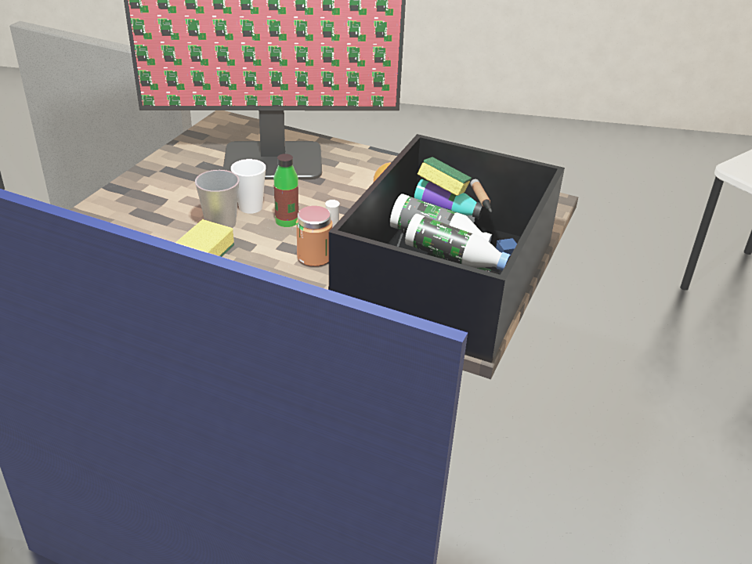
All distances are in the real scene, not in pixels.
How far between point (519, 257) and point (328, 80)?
26.72 inches

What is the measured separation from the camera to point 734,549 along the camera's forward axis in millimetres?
1975

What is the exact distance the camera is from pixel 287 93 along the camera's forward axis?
179.0cm

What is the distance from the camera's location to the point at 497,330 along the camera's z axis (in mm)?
1331

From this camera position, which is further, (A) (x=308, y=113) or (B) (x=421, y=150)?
(A) (x=308, y=113)

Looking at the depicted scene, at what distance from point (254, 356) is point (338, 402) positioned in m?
0.139

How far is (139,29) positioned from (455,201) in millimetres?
737

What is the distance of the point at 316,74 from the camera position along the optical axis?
69.63 inches

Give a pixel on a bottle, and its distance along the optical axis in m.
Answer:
(286,192), 1.624 m

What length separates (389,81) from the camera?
1791 mm

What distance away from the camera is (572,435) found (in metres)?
2.253

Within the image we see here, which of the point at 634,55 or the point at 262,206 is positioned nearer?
the point at 262,206

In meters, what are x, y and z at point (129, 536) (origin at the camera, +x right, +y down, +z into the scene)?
(-0.493, 0.509, 1.657)

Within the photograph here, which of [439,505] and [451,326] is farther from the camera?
[451,326]

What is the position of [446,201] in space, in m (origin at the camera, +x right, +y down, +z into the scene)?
(0.134, -0.152, 1.567)

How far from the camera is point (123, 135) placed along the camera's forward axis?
2.611m

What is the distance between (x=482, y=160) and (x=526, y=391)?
0.974m

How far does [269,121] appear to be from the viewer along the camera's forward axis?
6.022 ft
